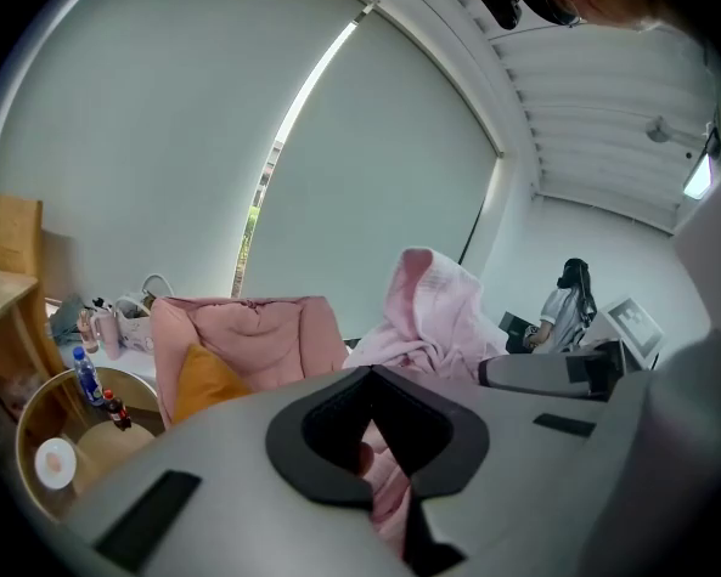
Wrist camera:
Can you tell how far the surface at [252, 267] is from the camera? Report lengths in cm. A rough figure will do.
74 cm
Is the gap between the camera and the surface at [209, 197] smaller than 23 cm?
No
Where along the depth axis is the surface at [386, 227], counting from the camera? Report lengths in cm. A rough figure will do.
105 cm
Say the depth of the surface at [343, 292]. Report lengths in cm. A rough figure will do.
106 cm
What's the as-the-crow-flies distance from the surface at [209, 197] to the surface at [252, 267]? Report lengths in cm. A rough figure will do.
35 cm
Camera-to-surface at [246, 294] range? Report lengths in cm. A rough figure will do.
77 cm
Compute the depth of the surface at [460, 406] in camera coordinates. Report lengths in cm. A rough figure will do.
6 cm
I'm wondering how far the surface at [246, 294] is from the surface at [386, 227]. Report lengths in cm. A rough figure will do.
83 cm
